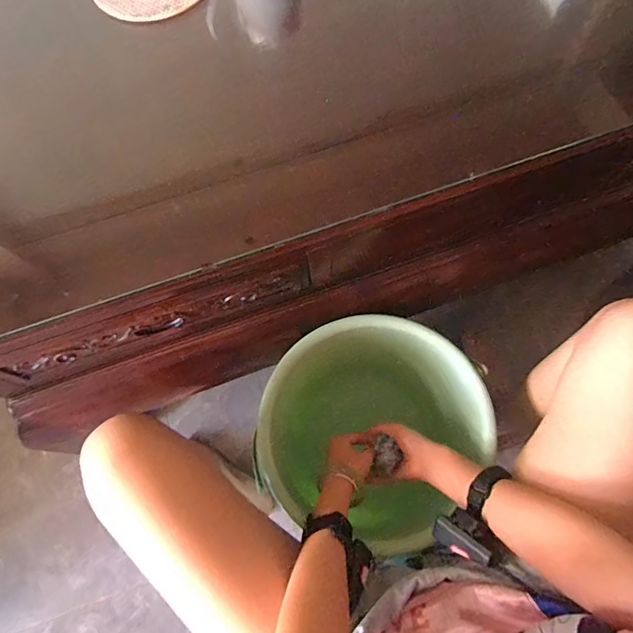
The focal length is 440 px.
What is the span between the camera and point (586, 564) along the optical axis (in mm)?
384

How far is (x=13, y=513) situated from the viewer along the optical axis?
2.791 feet

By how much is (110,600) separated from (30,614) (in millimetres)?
143

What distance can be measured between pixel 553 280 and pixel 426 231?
26.3 cm

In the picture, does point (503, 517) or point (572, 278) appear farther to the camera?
point (572, 278)

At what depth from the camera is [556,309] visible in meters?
0.88

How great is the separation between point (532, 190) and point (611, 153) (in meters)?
0.13

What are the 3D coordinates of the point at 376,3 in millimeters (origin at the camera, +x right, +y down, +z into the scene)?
(105, -552, 772)

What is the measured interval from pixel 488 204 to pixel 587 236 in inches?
7.15

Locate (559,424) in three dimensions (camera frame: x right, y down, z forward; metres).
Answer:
(0.283, 0.126, 0.510)

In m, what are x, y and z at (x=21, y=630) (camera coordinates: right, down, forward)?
(-0.525, 0.558, 0.779)

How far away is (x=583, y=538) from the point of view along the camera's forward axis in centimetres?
39.7

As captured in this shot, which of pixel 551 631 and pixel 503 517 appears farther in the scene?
pixel 503 517

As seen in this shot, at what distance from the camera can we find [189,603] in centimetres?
45.0

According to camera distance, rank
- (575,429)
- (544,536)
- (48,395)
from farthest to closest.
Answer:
(48,395), (575,429), (544,536)

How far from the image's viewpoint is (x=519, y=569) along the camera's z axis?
46.4cm

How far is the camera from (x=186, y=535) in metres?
0.46

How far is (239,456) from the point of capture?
2.866 ft

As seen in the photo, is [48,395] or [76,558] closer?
[48,395]

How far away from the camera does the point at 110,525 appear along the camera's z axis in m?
0.45

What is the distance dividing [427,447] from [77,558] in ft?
2.25

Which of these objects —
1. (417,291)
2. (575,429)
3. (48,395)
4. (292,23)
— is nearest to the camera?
(575,429)

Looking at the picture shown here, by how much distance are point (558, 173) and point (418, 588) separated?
0.70m
